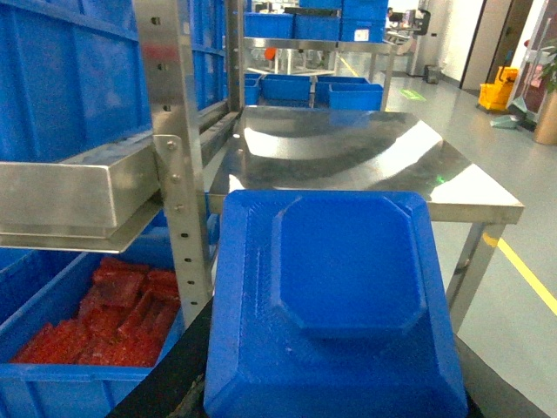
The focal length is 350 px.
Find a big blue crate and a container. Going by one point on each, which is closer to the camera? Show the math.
Big blue crate: at (33, 391), depth ~ 61.6 cm
Container: at (332, 326), depth ~ 5.9 cm
Compare the depths: 5.9 < 61.6
Closer: container
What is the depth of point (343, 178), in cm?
68.3
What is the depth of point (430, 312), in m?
0.062
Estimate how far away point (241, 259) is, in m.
0.067
